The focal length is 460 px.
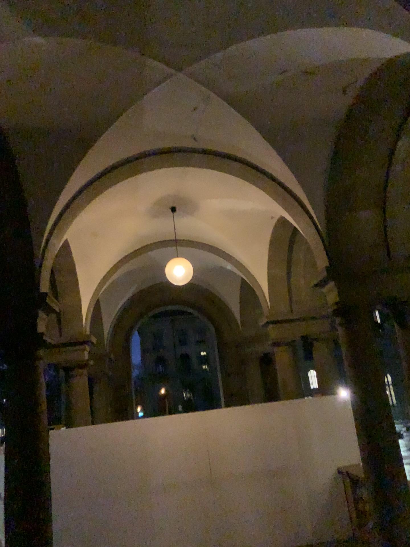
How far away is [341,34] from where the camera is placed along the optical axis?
346cm

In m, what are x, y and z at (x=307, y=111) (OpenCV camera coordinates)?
(1.03, -1.55, 4.52)

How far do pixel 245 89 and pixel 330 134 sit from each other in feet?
3.53

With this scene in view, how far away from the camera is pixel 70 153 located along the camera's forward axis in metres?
4.69

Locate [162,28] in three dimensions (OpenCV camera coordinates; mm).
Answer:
(-327, -1876, 3561)

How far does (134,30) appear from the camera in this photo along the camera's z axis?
11.4 ft

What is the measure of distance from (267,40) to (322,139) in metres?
1.45

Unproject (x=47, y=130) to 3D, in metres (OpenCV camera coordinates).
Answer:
(-1.48, -1.29, 4.28)

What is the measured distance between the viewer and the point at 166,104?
452 centimetres

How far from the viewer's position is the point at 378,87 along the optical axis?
4.11m

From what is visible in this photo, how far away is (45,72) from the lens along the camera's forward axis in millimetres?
3637

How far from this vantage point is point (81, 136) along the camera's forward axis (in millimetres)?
4602

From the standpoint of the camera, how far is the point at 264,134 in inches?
196

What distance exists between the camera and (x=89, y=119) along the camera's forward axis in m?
4.42
